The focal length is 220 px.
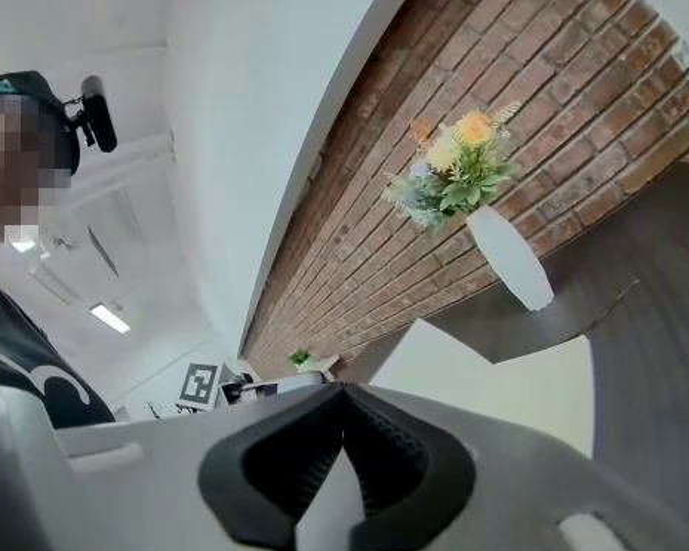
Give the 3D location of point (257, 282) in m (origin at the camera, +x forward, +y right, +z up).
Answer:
(1.359, -0.552, -0.042)

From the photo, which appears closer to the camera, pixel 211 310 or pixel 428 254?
pixel 428 254

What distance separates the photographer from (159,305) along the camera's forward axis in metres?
3.437

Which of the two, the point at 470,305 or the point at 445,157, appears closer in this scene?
the point at 445,157

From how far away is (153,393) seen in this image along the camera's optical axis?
326.9 cm

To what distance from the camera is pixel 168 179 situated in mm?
1877

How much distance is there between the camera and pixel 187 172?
1394 millimetres

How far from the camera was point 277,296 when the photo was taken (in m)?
1.558

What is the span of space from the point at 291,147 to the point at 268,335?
1.947m

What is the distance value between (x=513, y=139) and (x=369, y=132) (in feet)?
1.265

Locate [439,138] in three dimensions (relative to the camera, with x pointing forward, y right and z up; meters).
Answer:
(0.311, 0.151, 0.220)

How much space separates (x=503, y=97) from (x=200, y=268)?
296.1cm

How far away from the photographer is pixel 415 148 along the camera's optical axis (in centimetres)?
53.8

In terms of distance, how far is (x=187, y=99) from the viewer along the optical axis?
95.4 centimetres

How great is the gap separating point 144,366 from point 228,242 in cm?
403.7

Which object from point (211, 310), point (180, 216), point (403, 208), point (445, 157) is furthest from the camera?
point (211, 310)

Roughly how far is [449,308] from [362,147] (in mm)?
576

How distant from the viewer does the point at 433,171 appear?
328mm

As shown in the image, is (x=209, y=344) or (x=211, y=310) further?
(x=209, y=344)

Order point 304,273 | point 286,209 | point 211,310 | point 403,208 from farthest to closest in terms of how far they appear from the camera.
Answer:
point 211,310
point 304,273
point 286,209
point 403,208

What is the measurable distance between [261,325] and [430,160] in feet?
7.353

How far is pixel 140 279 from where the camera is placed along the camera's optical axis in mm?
2672

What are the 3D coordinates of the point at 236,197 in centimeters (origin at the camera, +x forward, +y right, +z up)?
(102.3, -53.9, 38.9)
